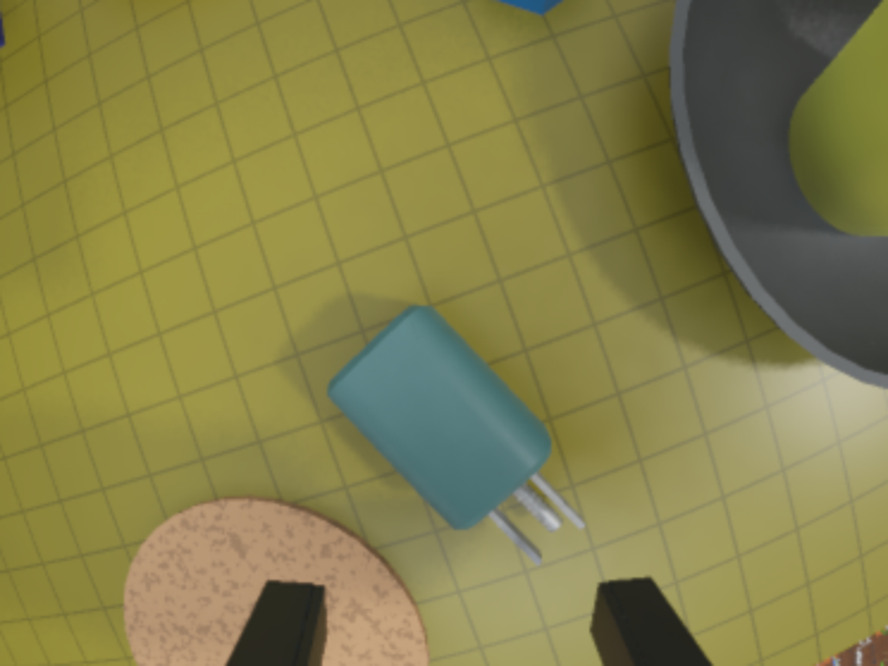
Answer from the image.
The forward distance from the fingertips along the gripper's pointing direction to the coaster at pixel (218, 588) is 5.2 cm.
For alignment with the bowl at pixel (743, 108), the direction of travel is right.
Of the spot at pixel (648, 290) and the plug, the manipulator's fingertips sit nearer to the plug.
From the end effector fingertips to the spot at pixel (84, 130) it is 17.2 cm.
